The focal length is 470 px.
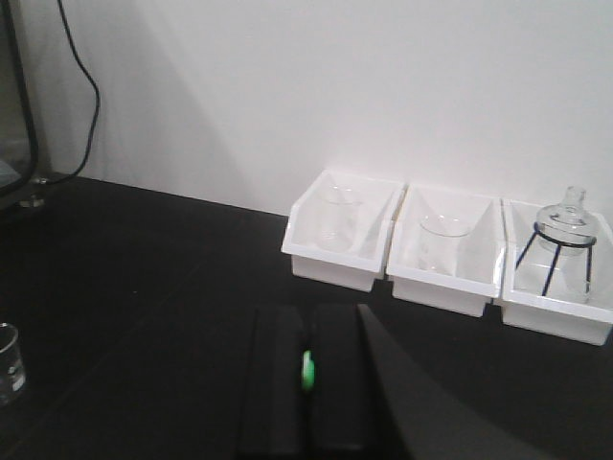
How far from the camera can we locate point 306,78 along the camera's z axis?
842 mm

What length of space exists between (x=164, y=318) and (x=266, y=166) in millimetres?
390

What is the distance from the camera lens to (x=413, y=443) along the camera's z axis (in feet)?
0.22

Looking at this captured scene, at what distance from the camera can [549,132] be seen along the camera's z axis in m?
0.76

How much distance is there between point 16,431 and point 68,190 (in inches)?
25.38

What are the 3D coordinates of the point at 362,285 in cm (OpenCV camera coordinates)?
(8.7, 10.9, 72.7)

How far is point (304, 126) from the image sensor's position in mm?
879

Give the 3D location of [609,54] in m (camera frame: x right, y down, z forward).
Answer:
(0.440, -0.233, 0.691)

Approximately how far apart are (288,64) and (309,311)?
1.437ft

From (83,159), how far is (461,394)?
900 millimetres

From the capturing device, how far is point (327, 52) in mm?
812

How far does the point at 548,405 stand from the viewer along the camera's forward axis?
549 mm

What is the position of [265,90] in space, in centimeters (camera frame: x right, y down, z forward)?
(-7.5, -22.9, 87.4)

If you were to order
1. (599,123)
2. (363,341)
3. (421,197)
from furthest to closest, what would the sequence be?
(421,197) → (599,123) → (363,341)

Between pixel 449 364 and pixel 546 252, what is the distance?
0.22 m

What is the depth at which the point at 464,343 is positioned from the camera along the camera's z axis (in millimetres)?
638

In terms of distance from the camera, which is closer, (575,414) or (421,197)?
(575,414)

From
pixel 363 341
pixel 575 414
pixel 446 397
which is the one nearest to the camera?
pixel 446 397

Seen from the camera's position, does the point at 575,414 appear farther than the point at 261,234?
No

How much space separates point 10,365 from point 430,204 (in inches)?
26.08

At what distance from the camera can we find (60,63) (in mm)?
987

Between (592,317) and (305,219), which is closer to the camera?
(592,317)

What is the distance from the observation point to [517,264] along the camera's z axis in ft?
2.35
